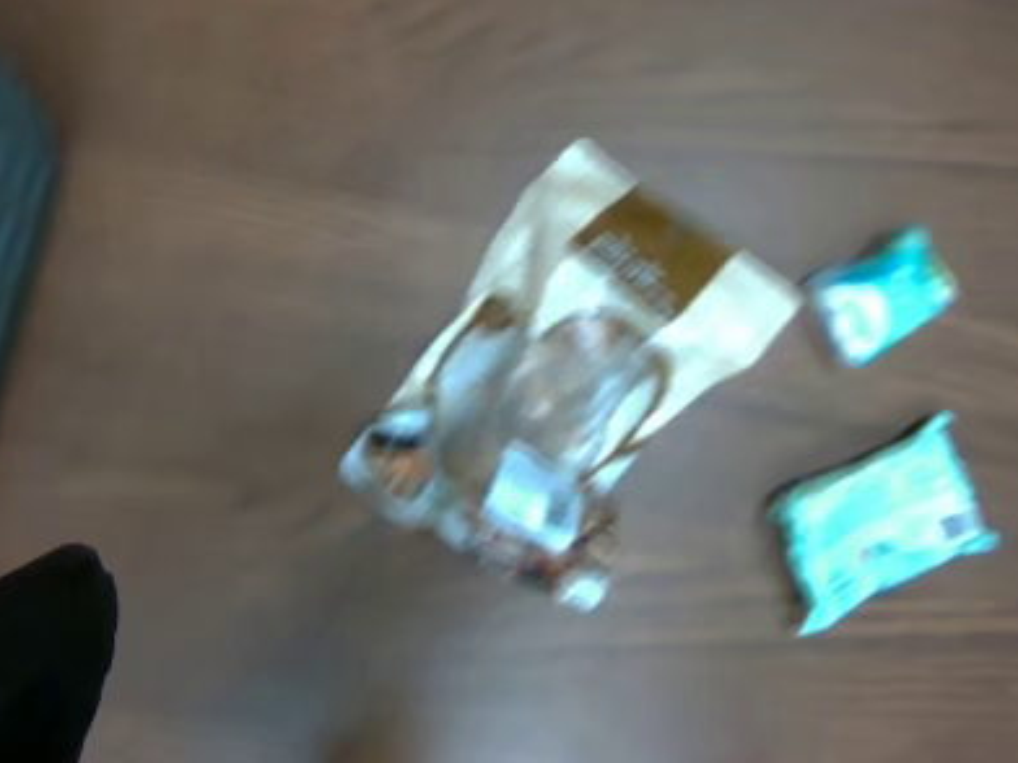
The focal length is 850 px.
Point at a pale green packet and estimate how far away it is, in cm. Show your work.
Position in the image: (879, 517)
Edges: (847, 466), (903, 583)
Size in the image = sqrt((903 - 847)**2 + (583 - 466)**2) = 130 px
Physical size ~ 6.9 cm
Distance from the camera = focal length * physical size / size in the image = 850 * 6.9 / 130 = 45.1 cm
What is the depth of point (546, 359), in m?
0.449
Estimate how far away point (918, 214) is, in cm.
50.6
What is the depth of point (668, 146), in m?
0.492
